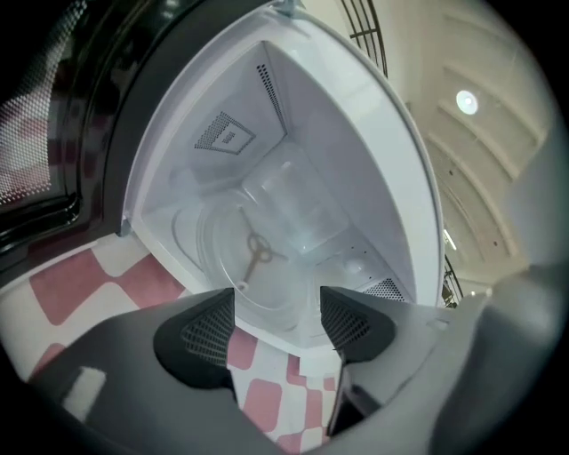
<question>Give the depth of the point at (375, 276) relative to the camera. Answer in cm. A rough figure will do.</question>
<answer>Approx. 17 cm.</answer>
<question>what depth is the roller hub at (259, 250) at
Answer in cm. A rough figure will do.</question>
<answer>Approx. 26 cm.</answer>
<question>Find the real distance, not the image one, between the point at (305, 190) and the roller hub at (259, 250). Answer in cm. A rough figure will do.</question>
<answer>Approx. 18 cm.</answer>
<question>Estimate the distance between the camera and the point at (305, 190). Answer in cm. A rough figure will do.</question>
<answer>Approx. 32 cm.</answer>
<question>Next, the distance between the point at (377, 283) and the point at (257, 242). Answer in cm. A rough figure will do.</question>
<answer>Approx. 22 cm.</answer>
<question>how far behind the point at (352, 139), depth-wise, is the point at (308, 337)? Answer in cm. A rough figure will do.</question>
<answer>Approx. 10 cm.</answer>
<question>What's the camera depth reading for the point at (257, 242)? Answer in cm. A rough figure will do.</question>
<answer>Approx. 27 cm.</answer>
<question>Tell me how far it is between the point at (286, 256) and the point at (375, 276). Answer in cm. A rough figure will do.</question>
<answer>Approx. 20 cm.</answer>
